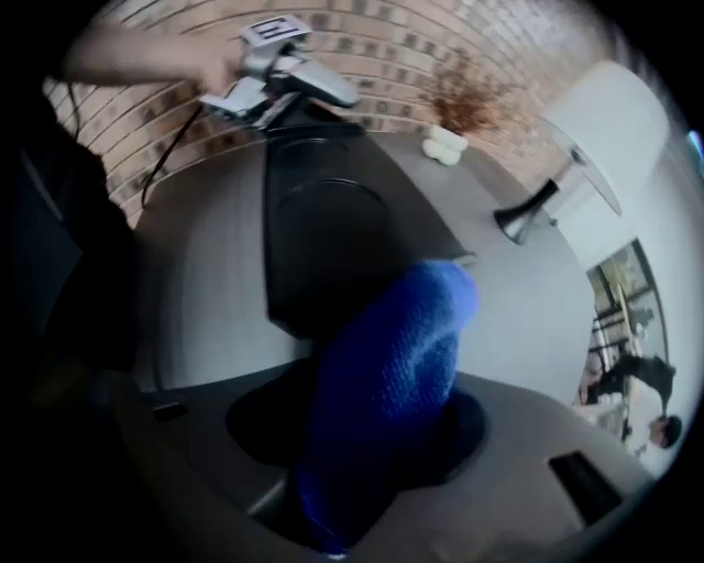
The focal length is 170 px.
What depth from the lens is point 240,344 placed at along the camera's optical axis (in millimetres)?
133

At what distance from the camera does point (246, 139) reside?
1.166ft

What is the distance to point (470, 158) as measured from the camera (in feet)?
1.357

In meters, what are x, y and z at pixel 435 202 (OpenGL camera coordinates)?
(0.142, 0.131, -0.255)

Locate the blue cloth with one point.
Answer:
(397, 357)

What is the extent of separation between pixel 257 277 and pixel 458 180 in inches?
17.13

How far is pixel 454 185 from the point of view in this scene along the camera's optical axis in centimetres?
29.8

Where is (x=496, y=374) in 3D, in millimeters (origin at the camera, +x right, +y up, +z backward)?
(168, -113, -142)

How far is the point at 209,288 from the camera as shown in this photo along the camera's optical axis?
0.149 metres

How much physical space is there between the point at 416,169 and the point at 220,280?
0.390 m

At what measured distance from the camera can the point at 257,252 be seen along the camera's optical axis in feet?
0.574

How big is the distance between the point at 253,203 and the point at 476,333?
339 mm

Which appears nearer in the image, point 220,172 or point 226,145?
point 220,172

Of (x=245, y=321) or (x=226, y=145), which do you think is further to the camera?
(x=226, y=145)

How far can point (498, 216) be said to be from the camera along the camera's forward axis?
0.262m

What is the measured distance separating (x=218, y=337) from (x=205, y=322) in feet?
0.077

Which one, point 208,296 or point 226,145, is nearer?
point 208,296

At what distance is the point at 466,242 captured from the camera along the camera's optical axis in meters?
0.224
